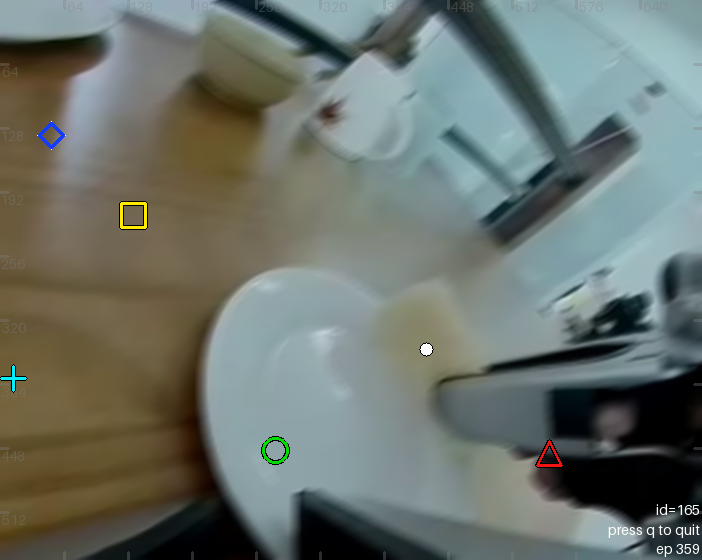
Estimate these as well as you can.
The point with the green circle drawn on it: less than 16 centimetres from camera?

yes

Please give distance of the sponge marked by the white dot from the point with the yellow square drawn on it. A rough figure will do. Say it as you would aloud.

fifteen centimetres

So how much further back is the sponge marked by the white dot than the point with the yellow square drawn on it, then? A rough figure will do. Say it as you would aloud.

four centimetres

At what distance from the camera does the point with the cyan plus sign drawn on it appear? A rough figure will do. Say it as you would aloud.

seven centimetres

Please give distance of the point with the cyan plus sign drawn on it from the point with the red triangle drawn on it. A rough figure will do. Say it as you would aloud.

nineteen centimetres

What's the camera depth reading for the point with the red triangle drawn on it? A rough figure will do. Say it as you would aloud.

thirteen centimetres

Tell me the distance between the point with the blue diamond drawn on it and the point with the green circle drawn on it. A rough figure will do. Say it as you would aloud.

eighteen centimetres

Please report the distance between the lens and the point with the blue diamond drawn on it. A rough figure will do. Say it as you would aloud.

thirteen centimetres

